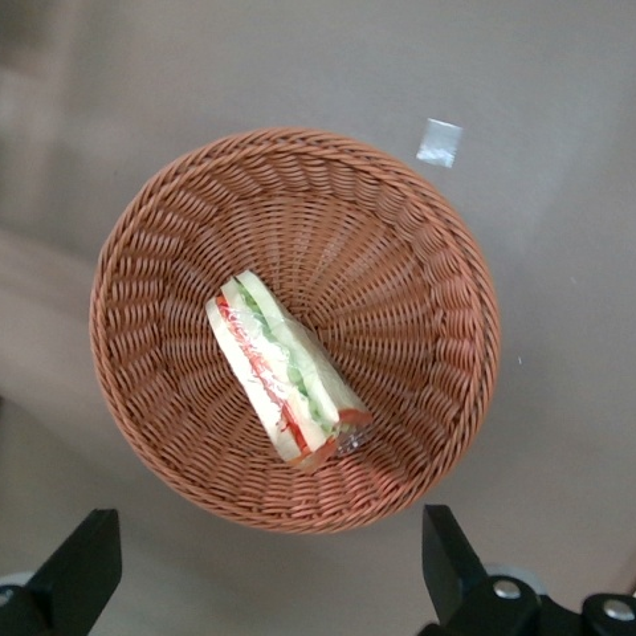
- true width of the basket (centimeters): 29
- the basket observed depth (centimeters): 38
